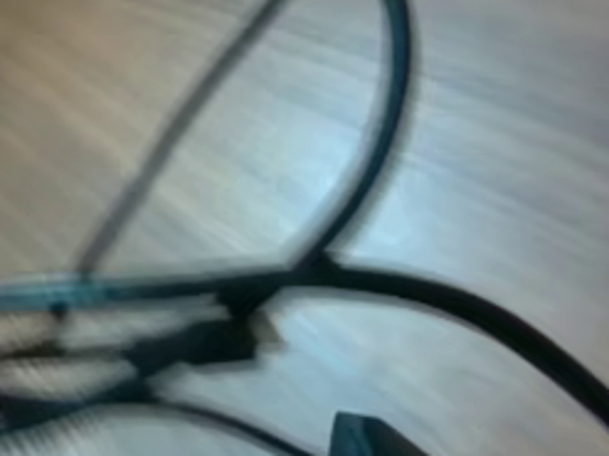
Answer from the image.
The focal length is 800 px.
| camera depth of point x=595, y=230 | 16in. |
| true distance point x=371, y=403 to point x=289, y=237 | 4in. |
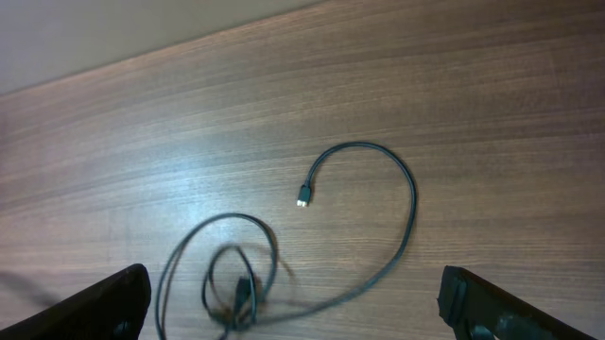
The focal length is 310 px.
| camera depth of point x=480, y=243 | 13in. |
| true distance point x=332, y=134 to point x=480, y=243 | 9in. |
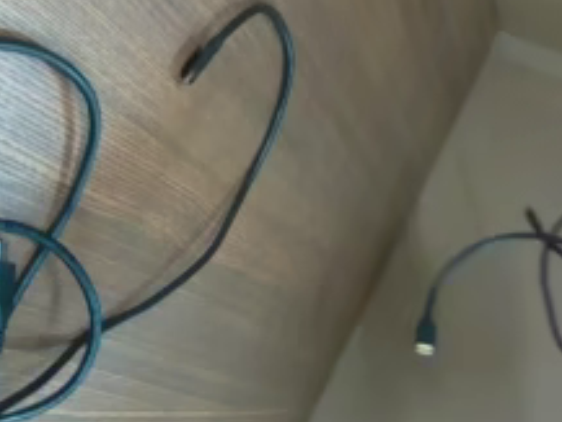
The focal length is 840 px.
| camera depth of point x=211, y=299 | 24in. |
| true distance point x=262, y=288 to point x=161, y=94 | 11in. |
